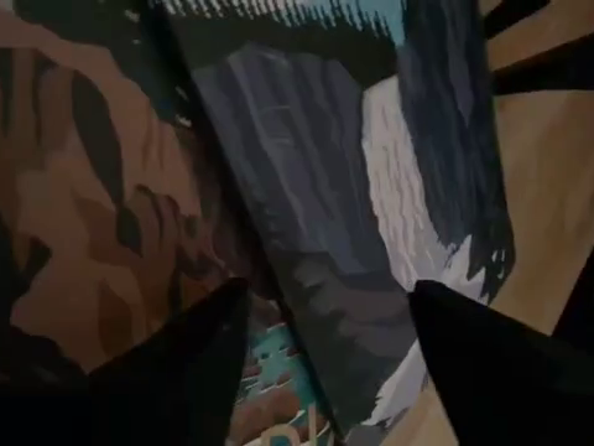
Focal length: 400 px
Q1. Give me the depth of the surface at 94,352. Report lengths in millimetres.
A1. It's roughly 105 mm from the lens.

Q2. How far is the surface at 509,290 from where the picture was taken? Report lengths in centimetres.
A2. The surface at 509,290 sits about 32.0 cm away.

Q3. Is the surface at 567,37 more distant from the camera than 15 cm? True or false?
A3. true

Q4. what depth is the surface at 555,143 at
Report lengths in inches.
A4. The surface at 555,143 sits about 14.0 in away.

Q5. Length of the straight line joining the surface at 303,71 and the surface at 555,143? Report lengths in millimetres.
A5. My estimate is 318 mm.

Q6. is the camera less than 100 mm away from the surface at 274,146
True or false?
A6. false

